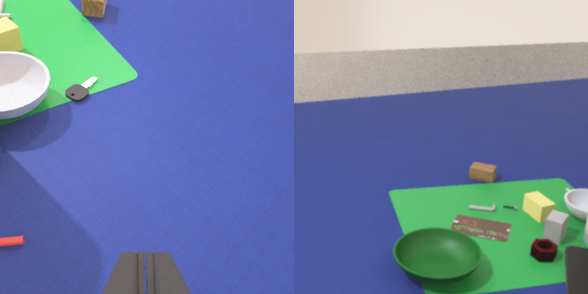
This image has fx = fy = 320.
1. Estimate depth: the point at x=220, y=89. Use a full sentence.
From the viewpoint of this photo, the point at x=220, y=89 is 36.9 centimeters away.
2. Give the depth of the bowl at x=10, y=82 relative to the camera. Use a full sentence.
The range from the camera to the bowl at x=10, y=82 is 33.0 centimeters.
3. The hex key at x=0, y=11 — depth? Use a full sentence.
The z-distance from the camera to the hex key at x=0, y=11 is 40.8 centimeters.
4. Q: distance between the bowl at x=10, y=82 and the point at x=21, y=2? Use a full sentence.
From the bowl at x=10, y=82 to the point at x=21, y=2 it is 17.1 centimeters.
5. How far off is the point at x=187, y=217 from whoever took this picture? Use a full sentence.
The range from the camera to the point at x=187, y=217 is 26.1 centimeters.
